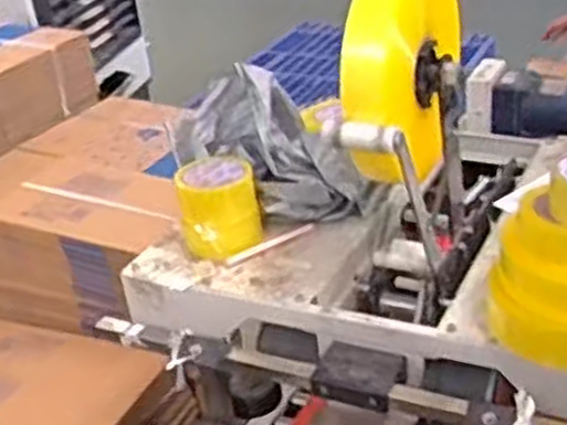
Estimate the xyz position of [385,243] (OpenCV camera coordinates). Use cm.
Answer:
(13.4, 4.0, 114.0)

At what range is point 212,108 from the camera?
49.88 inches

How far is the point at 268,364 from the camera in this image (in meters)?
1.04

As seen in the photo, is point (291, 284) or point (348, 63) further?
point (291, 284)

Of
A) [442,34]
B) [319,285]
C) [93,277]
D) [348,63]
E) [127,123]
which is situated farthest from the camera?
[127,123]

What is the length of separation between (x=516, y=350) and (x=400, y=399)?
139mm

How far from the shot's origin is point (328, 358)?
1016mm

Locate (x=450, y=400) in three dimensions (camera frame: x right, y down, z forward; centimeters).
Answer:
(18.6, 20.9, 95.0)

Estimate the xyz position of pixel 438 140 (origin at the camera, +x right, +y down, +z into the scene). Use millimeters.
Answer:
(181, -84, 1016)

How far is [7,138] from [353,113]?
50.63 inches

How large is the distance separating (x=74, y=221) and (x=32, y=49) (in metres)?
0.56

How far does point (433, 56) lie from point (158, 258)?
0.44 m

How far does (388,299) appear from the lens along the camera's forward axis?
1175 millimetres

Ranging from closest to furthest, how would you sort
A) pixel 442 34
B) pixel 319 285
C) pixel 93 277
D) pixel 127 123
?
pixel 442 34 < pixel 319 285 < pixel 93 277 < pixel 127 123

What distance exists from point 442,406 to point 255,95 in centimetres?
51.2

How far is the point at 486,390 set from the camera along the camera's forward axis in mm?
966

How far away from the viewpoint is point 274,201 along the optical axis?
1.16 m

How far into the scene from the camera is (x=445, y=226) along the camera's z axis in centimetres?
111.8

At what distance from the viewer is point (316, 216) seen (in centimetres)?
116.2

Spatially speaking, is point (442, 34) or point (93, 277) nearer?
point (442, 34)

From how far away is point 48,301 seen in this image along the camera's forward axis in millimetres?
1861

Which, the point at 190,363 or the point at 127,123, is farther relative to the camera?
the point at 127,123

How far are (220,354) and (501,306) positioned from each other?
0.34 metres
